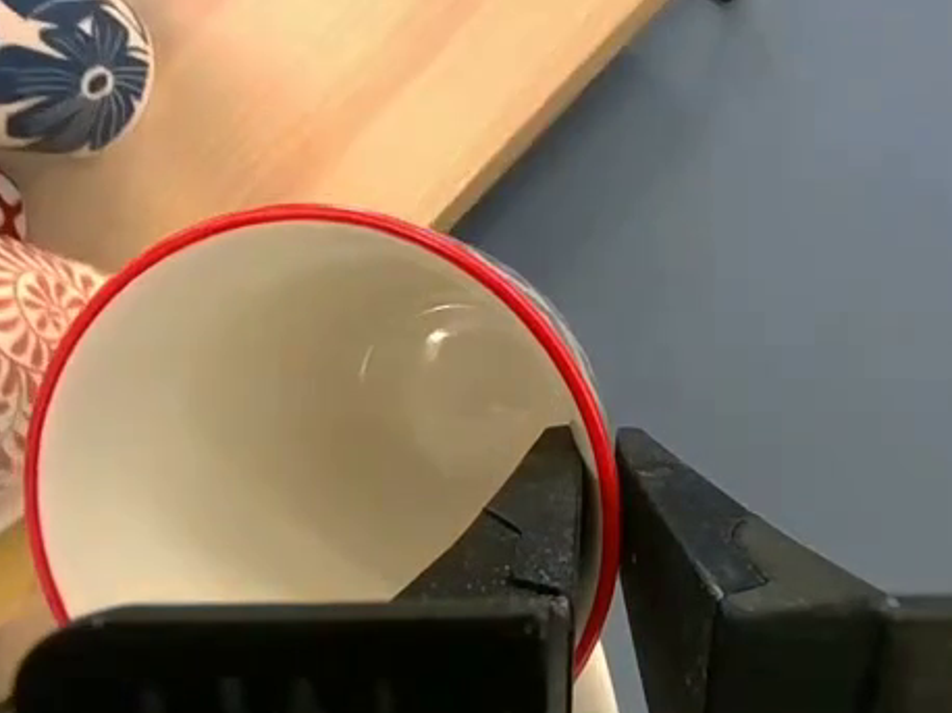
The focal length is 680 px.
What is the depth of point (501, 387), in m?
0.134
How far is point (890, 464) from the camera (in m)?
0.206
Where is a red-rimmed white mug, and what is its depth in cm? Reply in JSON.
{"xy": [314, 373], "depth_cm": 12.7}
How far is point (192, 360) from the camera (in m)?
0.107
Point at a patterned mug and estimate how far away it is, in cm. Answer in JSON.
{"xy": [30, 292], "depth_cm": 19.7}
